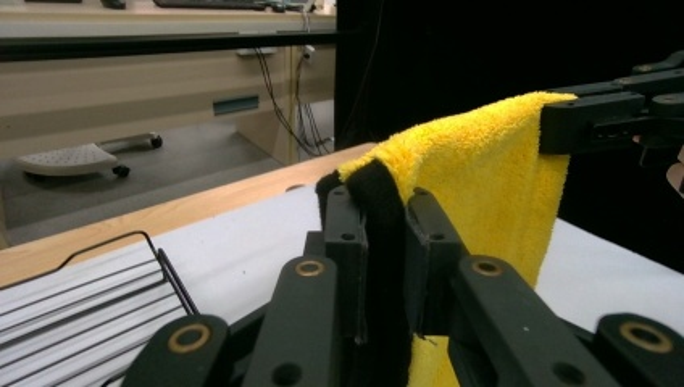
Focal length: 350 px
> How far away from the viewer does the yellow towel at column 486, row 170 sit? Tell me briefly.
Estimated at 141 mm.
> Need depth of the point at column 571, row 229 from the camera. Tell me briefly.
484 mm or so.
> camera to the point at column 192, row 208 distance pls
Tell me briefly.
492 mm.
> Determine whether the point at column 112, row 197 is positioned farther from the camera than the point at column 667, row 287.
Yes
